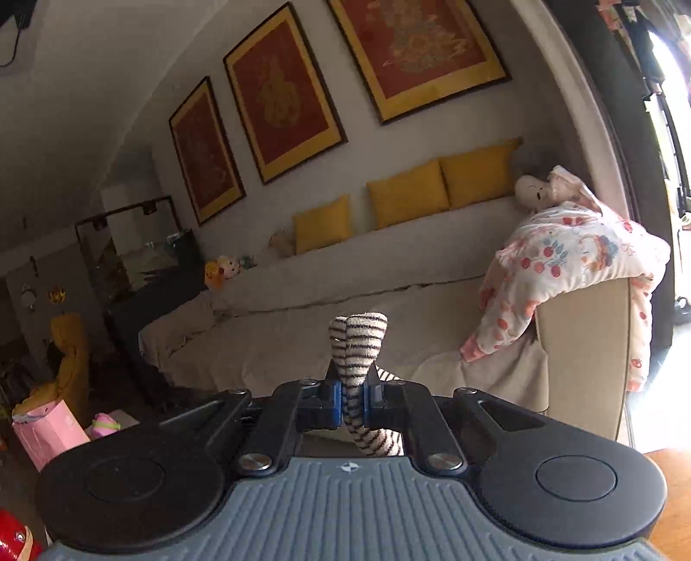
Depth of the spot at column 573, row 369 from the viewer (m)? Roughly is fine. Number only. 0.6
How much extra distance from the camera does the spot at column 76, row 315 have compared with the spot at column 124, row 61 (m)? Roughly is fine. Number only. 0.4
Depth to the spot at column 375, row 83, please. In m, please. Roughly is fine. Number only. 1.4
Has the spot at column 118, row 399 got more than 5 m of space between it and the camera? No
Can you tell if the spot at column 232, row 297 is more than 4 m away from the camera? No
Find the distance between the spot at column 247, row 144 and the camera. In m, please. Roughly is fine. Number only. 2.0
